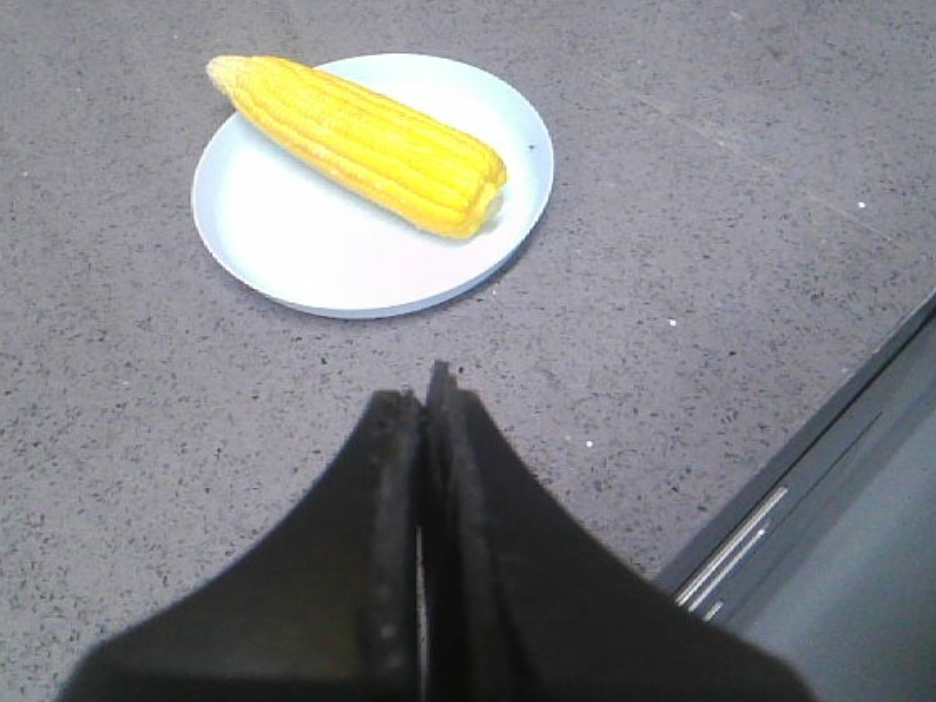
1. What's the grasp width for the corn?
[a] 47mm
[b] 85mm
a
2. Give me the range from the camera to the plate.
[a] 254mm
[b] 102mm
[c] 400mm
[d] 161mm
c
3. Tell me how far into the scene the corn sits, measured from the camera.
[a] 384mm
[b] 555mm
a
